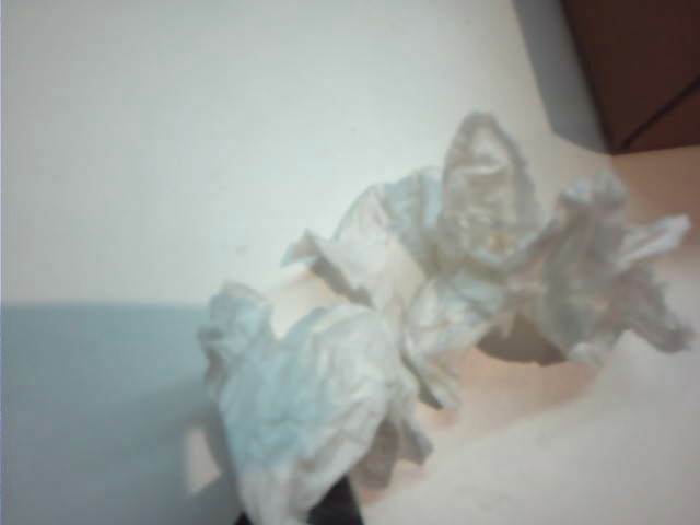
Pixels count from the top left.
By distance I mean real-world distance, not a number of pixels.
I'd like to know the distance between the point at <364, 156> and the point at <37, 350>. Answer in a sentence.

The actual distance between the point at <364, 156> and the point at <37, 350> is close to 93 millimetres.

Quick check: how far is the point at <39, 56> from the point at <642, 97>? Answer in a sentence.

The point at <642, 97> lies at a distance from the point at <39, 56> of about 160 millimetres.

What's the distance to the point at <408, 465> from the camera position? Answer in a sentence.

The point at <408, 465> appears at a camera distance of 118 millimetres.

